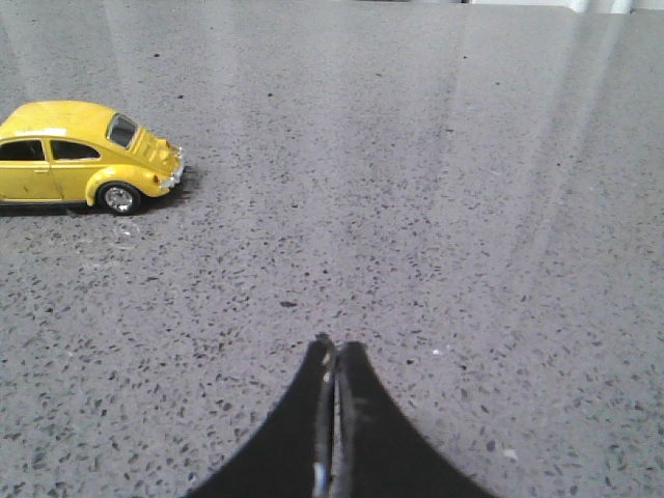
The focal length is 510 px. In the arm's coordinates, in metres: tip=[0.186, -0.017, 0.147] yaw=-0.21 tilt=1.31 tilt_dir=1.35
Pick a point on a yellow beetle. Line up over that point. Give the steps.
Yellow beetle: at (84, 154)
Where the gripper would land: (338, 472)
Offset right in the image ≈ -0.107 m
Offset up in the image ≈ 0.128 m
Image right, in the arm's axes = (cos(yaw), sin(yaw)) = (cos(-0.21), sin(-0.21)) = (0.978, -0.208)
Image up, in the arm's axes = (-sin(yaw), cos(yaw)) = (0.208, 0.978)
Move = offset right * image right + offset up * image up = -0.107 * (0.978, -0.208) + 0.128 * (0.208, 0.978) = (-0.078, 0.147) m
New position = tip + move = (0.186, -0.017) + (-0.078, 0.147) = (0.108, 0.130) m
Distance to move = sqrt((-0.078)^2 + 0.147^2) = 0.166 m
Lined up already (within 0.02 m)? 0.166 >= 0.02, so no
